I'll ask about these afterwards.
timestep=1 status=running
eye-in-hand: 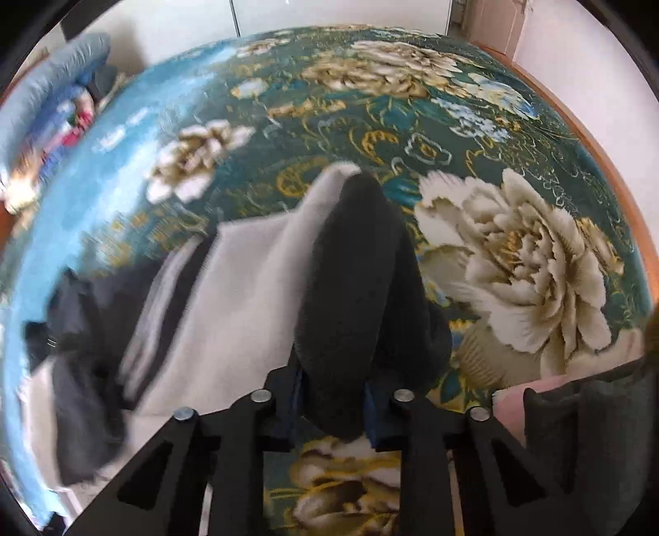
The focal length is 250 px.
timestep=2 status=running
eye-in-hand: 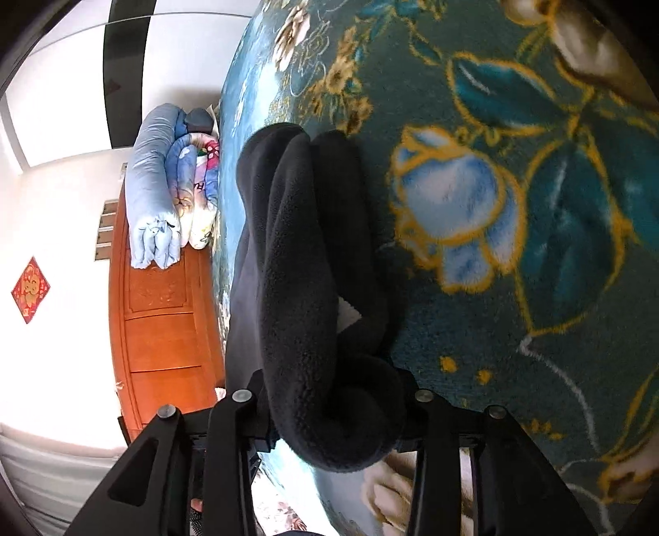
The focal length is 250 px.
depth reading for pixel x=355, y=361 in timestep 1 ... 9.5 centimetres
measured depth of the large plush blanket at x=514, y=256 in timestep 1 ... 19.0 centimetres
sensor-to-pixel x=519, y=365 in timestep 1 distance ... 15.4 centimetres
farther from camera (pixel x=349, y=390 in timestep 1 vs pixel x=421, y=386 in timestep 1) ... Pixel x=421, y=386 in timestep 1
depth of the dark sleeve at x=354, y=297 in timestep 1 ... 10.0 centimetres
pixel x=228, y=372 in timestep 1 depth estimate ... 14.5 centimetres
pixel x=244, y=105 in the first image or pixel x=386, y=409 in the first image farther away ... Pixel x=244, y=105 in the first image
